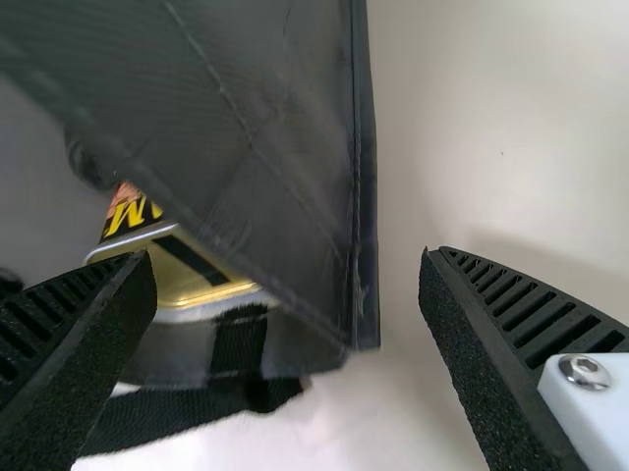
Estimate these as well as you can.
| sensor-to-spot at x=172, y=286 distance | 0.179 metres |
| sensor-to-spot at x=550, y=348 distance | 0.072 metres |
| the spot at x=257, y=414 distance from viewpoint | 0.153 metres |
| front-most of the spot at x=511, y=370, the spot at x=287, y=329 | the spot at x=511, y=370 |
